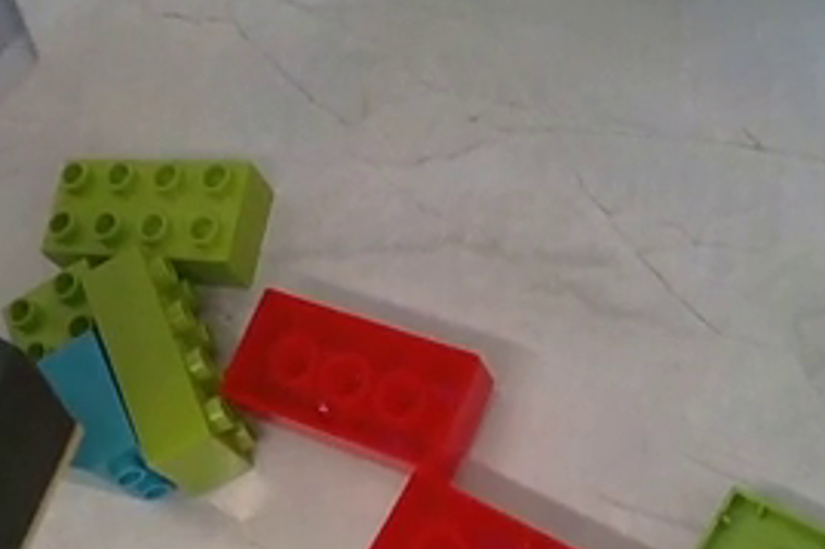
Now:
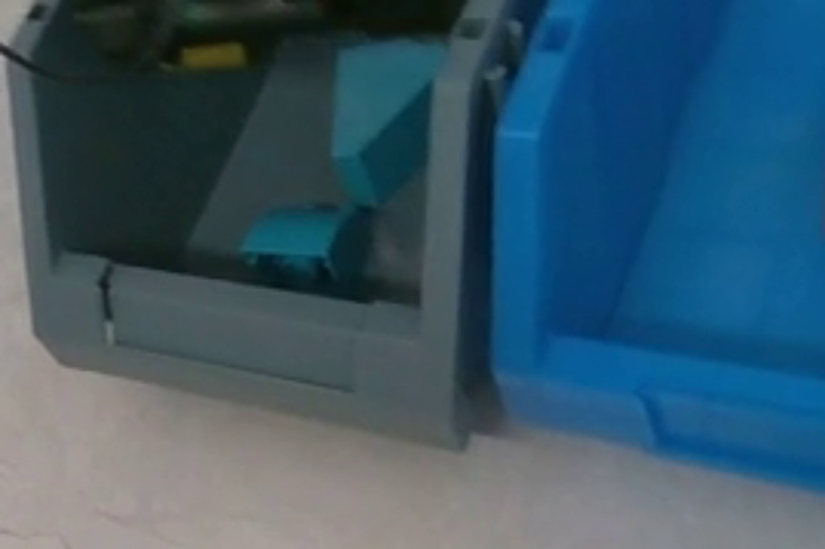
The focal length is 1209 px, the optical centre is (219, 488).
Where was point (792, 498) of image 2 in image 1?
out of view
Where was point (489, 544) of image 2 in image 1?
[738, 57]
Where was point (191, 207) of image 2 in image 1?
out of view
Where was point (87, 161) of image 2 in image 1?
out of view
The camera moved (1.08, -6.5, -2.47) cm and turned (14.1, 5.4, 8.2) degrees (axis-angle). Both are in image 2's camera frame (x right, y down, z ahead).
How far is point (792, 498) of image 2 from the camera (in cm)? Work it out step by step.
Match in image 1: out of view, so can't triangulate
Depth ≈ 33.9 cm
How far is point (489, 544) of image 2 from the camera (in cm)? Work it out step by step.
Match in image 1: (738, 57)
Lens distortion: small
Without the rotation = (738, 57) rotated by (-14.1, -5.4, -8.2) degrees = (542, 324)
Shift in y = 324 - 544 = -220 px
Pixels from centre = 324 - 488 = -164 px
Depth = (focal length · move down - pixels from centre · move ahead) / shift = (1209 · (-6.5) - (-164) · (-2.47)) / (-220) = (-7858.5 - 405.08) / (-220) = -8263.58 / (-220) = 37.6 cm
